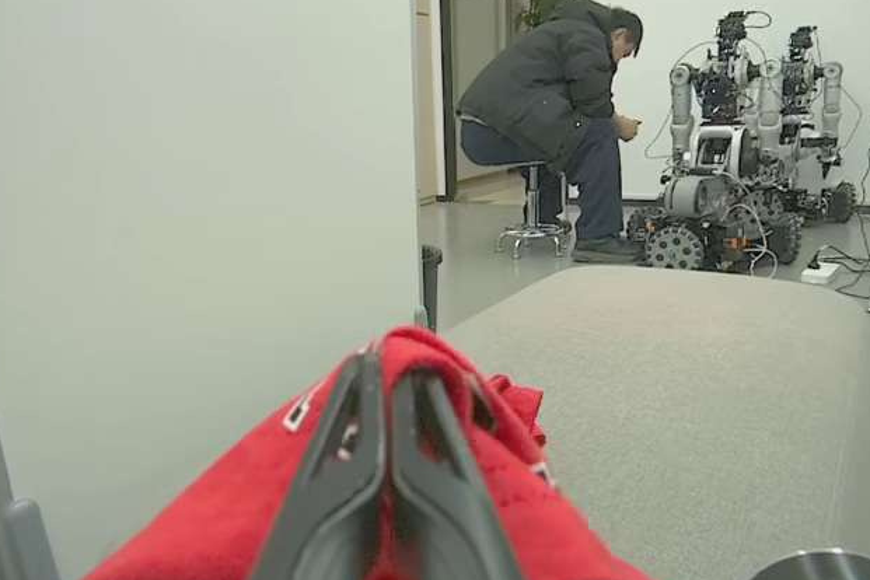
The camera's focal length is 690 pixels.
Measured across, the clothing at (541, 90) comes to 0.6 meters.
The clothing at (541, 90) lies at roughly 2.7 meters from the camera.
